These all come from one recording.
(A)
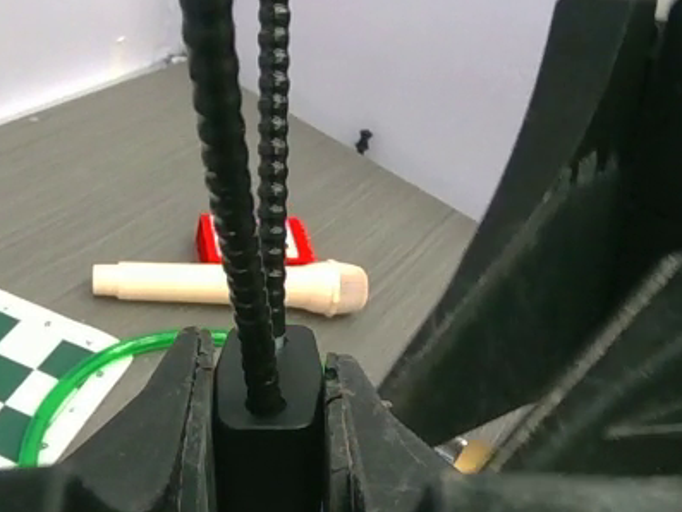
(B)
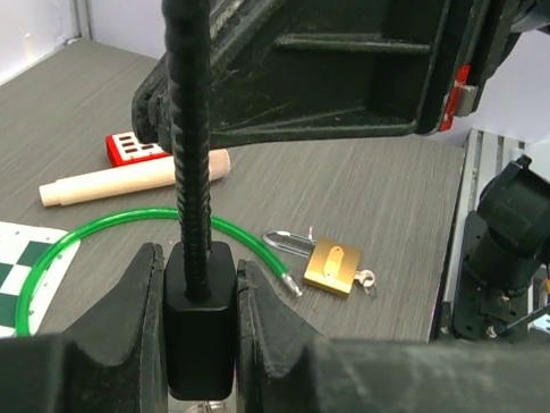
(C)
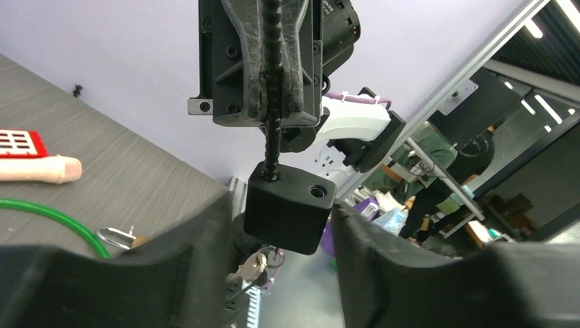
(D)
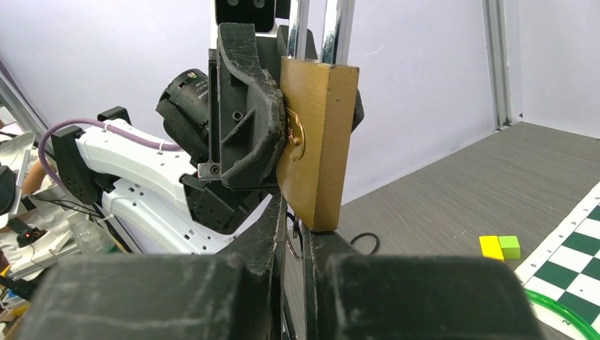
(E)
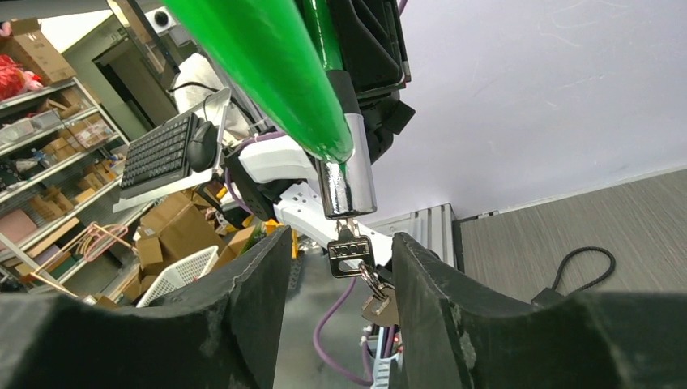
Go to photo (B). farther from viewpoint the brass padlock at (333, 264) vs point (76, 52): Point (76, 52).
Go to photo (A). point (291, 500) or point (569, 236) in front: Point (291, 500).
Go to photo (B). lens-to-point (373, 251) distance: 23 inches.
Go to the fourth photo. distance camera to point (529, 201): 21 inches.
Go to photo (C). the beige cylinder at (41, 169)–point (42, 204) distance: 2 inches.
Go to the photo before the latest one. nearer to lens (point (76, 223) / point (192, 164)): Point (192, 164).
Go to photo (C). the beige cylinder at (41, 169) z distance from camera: 19 inches.
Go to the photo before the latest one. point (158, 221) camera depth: 17 inches.
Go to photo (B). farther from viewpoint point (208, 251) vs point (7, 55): Point (7, 55).
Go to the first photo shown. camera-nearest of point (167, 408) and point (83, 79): Point (167, 408).
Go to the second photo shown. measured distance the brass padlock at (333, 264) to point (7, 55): 25 inches.
